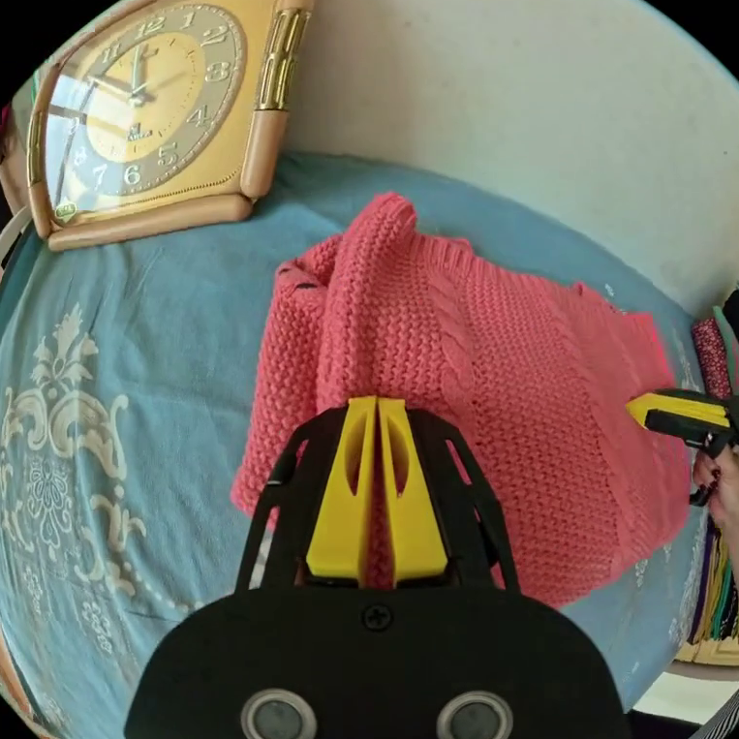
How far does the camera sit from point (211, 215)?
259mm
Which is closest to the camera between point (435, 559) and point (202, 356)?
point (435, 559)
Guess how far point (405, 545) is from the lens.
61mm
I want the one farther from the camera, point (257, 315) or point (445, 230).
point (445, 230)
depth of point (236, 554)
161mm
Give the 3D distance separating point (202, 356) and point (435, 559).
238mm
